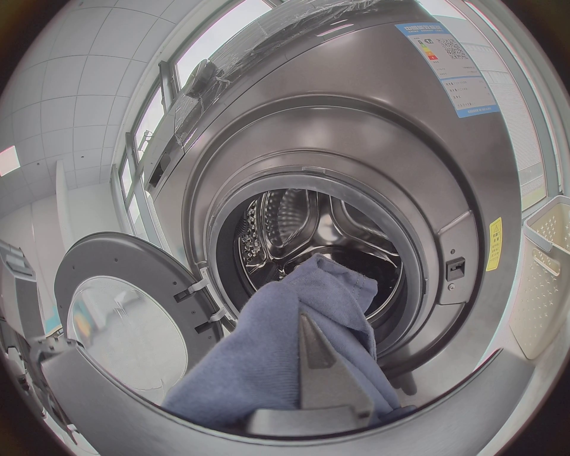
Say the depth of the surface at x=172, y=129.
about 203 millimeters
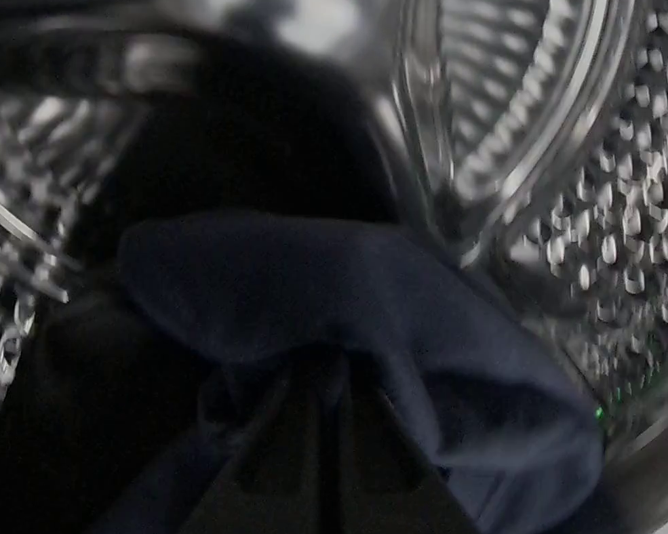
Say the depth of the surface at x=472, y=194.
about 268 millimeters
